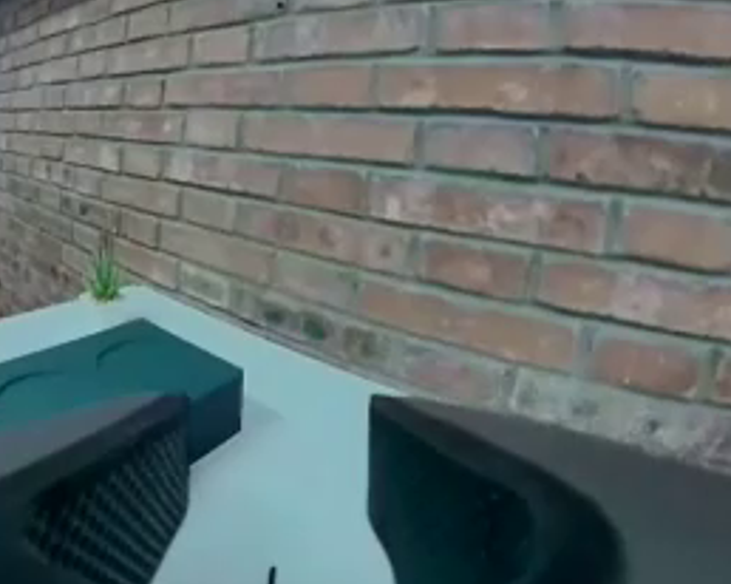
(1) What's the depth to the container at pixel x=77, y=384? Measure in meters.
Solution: approx. 0.293 meters
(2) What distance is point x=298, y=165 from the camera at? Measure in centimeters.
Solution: approx. 47.7 centimeters
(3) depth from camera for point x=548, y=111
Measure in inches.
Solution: approx. 13.9 inches
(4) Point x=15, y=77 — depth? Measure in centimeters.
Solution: approx. 77.4 centimeters
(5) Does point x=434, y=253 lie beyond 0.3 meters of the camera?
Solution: yes
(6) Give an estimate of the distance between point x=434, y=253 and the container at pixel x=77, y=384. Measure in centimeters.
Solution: approx. 34.3 centimeters
